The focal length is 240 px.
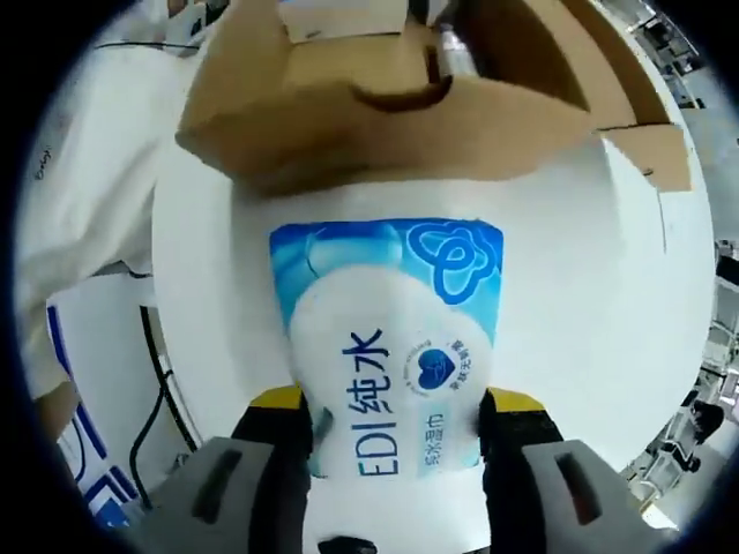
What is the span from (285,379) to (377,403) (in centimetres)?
10.2

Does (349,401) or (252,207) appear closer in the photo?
(349,401)

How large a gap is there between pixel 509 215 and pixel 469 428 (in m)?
0.131

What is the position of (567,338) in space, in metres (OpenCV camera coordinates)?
(0.145, 0.046, 0.156)

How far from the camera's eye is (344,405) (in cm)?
7.8

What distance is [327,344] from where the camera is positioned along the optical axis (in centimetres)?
7.6

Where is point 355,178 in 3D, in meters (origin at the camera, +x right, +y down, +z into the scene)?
(-0.020, -0.061, 0.132)

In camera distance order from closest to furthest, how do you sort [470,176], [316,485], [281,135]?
1. [281,135]
2. [470,176]
3. [316,485]

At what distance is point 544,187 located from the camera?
0.472 feet

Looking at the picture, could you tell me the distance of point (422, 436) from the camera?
0.081 m

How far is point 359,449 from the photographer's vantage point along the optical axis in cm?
8.0

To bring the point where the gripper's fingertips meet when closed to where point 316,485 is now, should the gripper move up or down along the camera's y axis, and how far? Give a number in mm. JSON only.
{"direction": "down", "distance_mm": 134}

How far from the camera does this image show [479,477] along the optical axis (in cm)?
16.5

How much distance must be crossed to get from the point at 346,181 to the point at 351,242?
8.0cm

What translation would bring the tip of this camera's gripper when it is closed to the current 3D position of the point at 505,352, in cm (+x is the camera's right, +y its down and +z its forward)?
(7.1, -0.6, 2.6)

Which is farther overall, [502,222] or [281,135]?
[502,222]

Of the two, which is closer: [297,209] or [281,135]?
[281,135]

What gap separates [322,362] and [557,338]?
0.174m

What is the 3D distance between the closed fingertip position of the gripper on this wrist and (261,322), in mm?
103

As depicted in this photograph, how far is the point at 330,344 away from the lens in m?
0.076

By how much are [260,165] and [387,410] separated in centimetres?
11.2

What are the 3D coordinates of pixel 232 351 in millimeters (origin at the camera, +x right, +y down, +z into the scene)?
(-115, 51, 147)

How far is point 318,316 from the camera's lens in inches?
2.95

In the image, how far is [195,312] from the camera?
143 mm

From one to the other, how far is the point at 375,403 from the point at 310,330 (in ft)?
0.113

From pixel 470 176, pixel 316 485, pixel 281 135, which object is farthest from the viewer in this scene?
pixel 316 485

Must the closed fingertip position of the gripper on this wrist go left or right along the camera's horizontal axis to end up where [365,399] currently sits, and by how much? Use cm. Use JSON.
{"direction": "left", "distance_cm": 2.0}
